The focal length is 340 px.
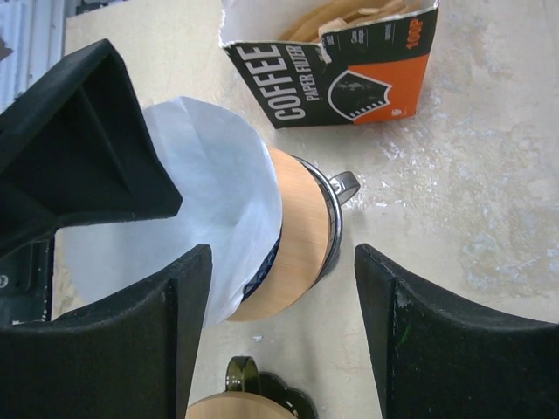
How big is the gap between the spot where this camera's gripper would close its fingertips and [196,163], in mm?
69

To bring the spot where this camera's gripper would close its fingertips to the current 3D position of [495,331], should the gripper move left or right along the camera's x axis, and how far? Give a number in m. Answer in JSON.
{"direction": "right", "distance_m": 0.032}

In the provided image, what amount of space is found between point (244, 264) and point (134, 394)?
0.081 metres

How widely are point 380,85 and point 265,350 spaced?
9.47 inches

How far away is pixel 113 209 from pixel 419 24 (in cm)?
19.4

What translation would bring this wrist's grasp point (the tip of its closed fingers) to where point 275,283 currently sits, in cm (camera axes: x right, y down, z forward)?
(-0.5, 2.8, 6.6)

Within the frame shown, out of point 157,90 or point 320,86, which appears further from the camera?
point 157,90

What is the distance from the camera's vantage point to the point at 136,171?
0.144 meters

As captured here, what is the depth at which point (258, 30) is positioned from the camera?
25.7 centimetres

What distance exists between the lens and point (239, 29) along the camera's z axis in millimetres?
242

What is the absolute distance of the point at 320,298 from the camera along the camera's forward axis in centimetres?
30.1

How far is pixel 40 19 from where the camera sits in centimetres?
44.4

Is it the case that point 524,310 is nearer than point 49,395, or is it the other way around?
point 49,395

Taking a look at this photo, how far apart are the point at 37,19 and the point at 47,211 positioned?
1.652 ft

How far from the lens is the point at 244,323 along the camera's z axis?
31.1 centimetres

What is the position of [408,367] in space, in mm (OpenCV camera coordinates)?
(31, 39, 86)

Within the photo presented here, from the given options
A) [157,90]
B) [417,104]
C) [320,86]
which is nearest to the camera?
[320,86]

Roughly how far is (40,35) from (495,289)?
59.1 centimetres

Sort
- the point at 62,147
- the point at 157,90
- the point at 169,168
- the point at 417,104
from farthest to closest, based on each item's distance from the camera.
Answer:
1. the point at 157,90
2. the point at 417,104
3. the point at 169,168
4. the point at 62,147

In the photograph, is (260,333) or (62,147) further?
(260,333)

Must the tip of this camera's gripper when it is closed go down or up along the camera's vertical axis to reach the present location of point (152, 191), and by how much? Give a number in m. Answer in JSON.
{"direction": "up", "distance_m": 0.026}

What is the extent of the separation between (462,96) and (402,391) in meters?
0.296

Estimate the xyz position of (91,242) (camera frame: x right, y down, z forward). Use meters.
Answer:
(-0.093, 0.013, 0.162)

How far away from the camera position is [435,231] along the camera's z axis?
29.1 centimetres

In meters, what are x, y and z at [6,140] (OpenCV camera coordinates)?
(-0.068, -0.018, 0.083)

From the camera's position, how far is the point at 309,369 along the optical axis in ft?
0.957

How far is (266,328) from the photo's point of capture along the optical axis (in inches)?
12.06
